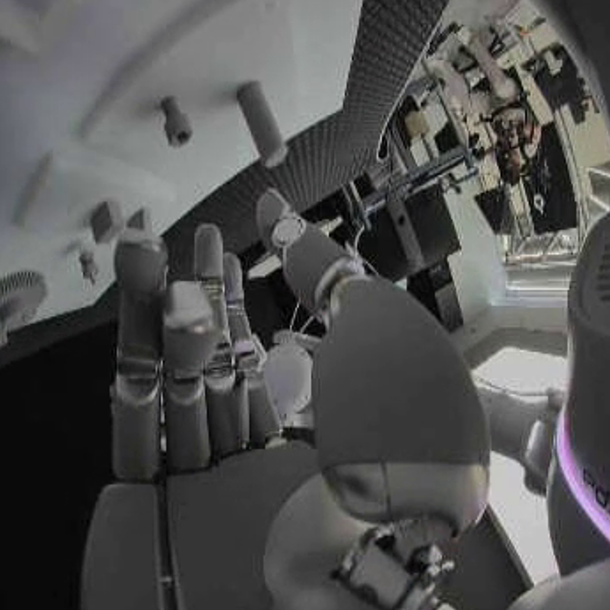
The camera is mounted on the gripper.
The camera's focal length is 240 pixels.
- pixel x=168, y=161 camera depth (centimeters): 13.8
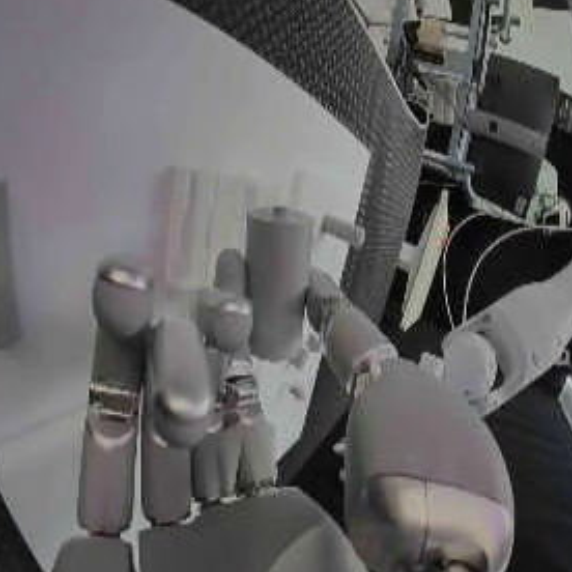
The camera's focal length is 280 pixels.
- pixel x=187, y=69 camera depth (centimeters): 12.5
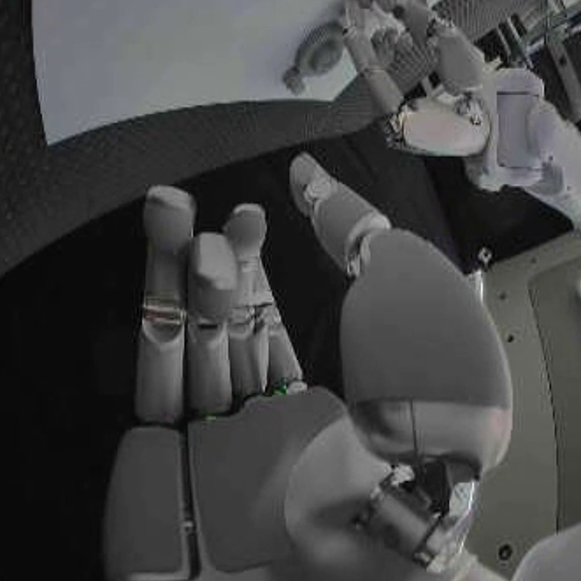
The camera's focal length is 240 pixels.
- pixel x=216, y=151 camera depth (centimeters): 28.2
